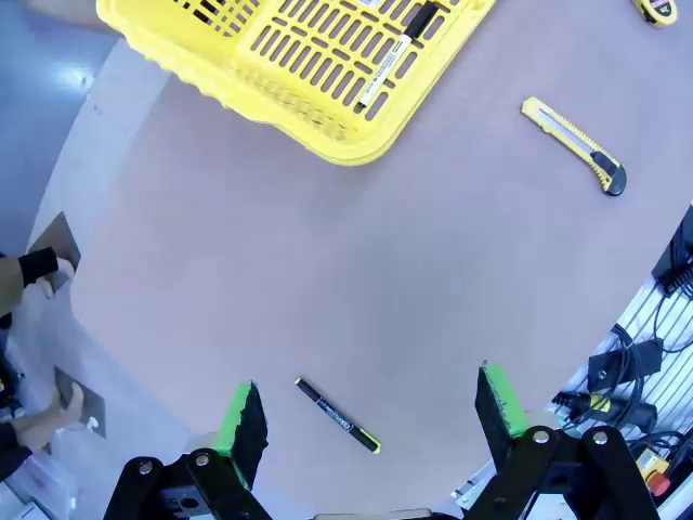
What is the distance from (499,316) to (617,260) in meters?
0.155

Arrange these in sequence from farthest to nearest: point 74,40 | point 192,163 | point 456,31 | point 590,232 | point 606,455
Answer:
point 74,40, point 192,163, point 590,232, point 456,31, point 606,455

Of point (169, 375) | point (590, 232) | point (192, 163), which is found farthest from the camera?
point (169, 375)

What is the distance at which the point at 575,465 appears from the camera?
0.080 metres

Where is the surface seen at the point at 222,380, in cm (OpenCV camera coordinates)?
(-15.1, 14.9, 45.8)

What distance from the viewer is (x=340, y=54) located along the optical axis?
369 millimetres

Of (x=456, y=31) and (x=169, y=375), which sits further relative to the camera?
(x=169, y=375)

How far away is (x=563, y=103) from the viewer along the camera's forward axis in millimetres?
345

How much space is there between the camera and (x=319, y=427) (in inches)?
17.63

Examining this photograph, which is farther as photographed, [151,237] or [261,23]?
[151,237]

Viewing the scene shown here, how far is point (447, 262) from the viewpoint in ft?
1.288

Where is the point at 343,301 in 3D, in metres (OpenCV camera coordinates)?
(0.000, 0.043, 0.416)

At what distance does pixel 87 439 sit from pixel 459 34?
2.414 meters

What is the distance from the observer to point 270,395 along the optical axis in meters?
0.451

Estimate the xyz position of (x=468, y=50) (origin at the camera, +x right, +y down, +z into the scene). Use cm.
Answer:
(12.9, -21.9, 35.1)

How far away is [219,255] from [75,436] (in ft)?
7.112

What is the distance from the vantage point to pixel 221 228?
423 millimetres

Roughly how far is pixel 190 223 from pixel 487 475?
0.610m

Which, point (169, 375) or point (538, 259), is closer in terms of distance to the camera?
point (538, 259)

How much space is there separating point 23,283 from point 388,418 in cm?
168.2

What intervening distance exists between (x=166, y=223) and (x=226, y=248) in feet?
0.284

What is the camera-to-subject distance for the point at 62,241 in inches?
59.51

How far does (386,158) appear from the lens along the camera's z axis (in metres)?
0.384
